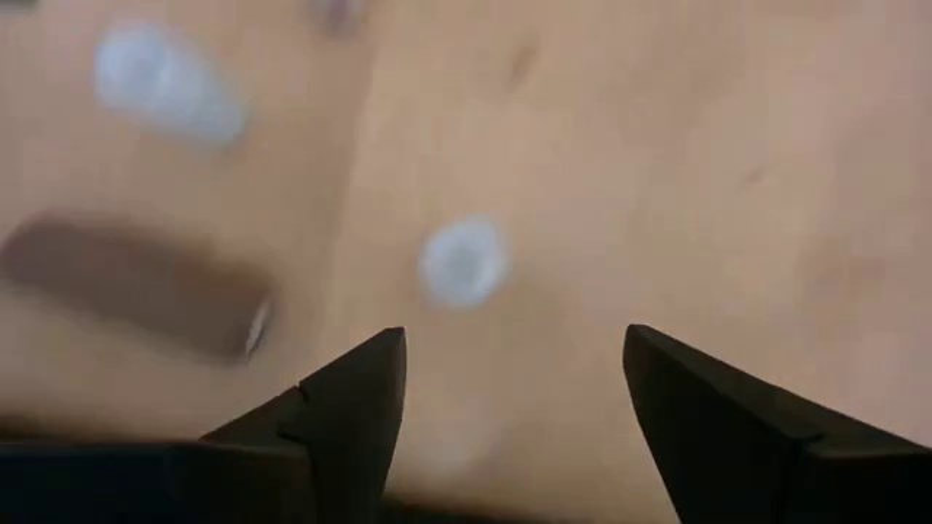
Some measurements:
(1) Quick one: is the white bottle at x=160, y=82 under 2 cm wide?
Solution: no
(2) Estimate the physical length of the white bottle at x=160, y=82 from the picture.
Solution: 8.0 cm
